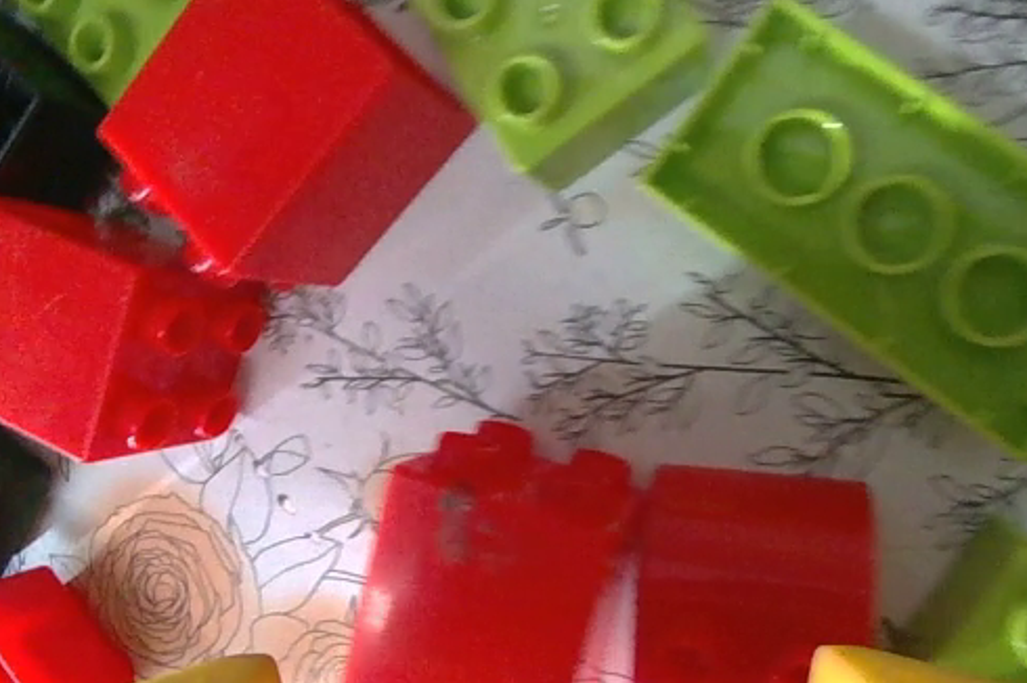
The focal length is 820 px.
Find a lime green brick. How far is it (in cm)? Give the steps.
Position in the image: (960, 256)
Opposite edges: (844, 333), (985, 127)
Apparent size = √((985 − 844)² + (333 − 127)²) = 250 px
Physical size ≈ 3.1 cm
Distance from the camera = focal length × physical size / apparent size = 820 × 3.1 / 250 = 10.2 cm
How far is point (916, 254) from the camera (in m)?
0.109
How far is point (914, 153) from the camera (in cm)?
11.0
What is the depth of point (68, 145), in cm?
14.2
